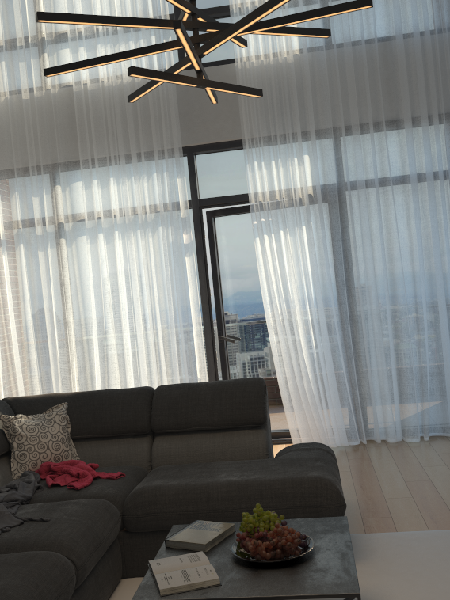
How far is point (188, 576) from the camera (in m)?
2.334
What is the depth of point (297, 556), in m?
2.448
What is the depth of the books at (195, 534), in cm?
266.7
